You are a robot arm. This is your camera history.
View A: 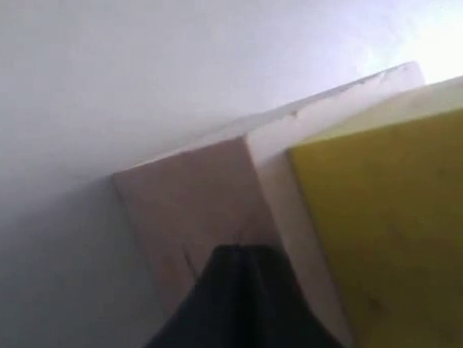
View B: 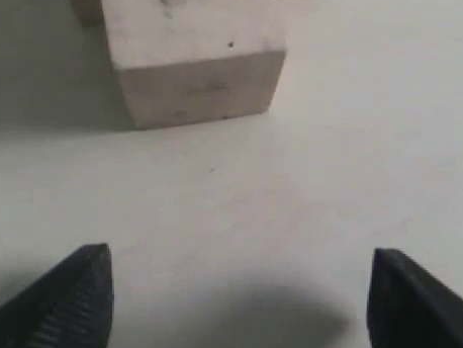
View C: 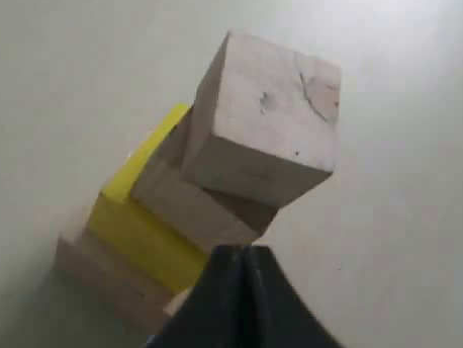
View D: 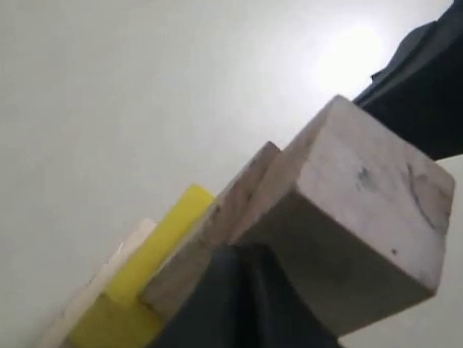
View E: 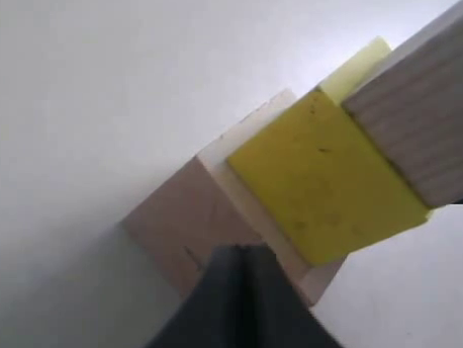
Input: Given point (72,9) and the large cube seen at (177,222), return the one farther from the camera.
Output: point (72,9)
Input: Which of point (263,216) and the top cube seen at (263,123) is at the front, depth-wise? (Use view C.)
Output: the top cube seen at (263,123)
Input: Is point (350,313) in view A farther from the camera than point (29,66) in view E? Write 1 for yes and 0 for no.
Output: 0
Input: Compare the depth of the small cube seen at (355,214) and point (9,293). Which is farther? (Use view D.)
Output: point (9,293)
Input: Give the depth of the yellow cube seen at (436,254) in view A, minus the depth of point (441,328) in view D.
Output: -12.3 inches
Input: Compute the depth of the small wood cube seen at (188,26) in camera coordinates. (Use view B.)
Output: 4.4 inches
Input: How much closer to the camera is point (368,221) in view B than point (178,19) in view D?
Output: 12.2 inches
